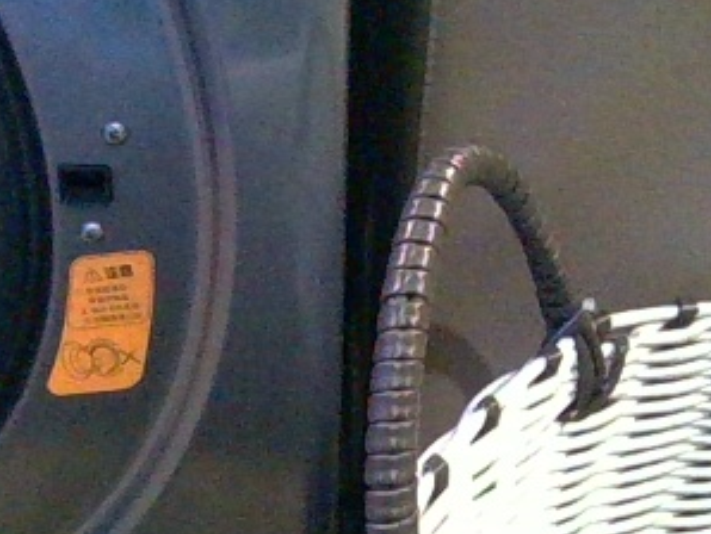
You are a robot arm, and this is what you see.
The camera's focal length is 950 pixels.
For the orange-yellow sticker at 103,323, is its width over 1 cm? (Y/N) Y.
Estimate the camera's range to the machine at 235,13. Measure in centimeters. Around 29.4 cm.
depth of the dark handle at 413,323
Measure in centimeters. Maybe 20.5 cm.
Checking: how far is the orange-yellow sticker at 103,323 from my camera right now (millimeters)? Its depth is about 355 mm.
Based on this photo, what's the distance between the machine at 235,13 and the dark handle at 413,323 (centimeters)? It's about 13.5 cm.
